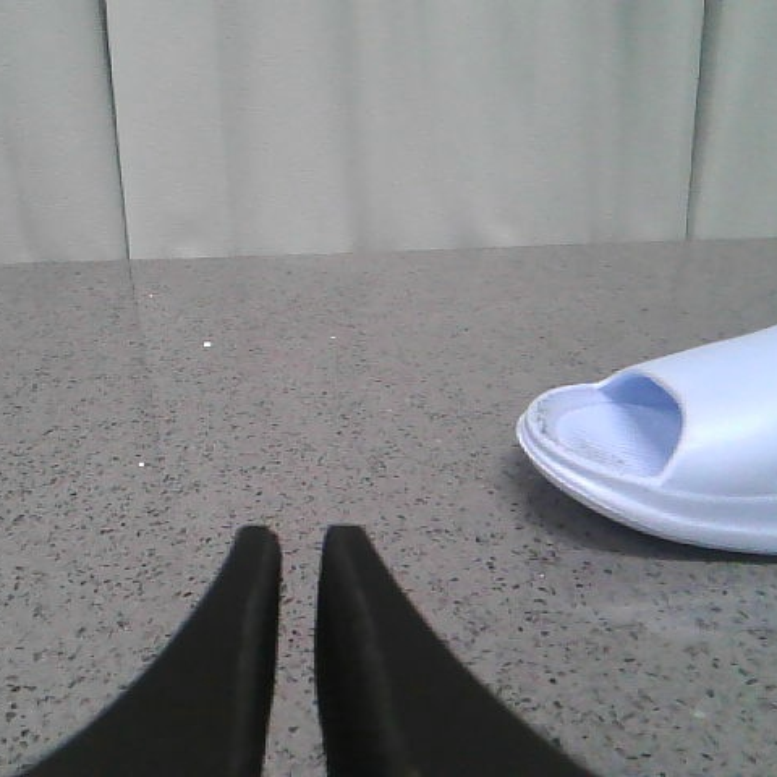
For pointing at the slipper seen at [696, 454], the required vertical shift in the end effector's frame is down.
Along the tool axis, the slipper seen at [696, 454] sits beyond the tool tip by 0.128 m.
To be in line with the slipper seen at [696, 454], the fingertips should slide 0.127 m right.
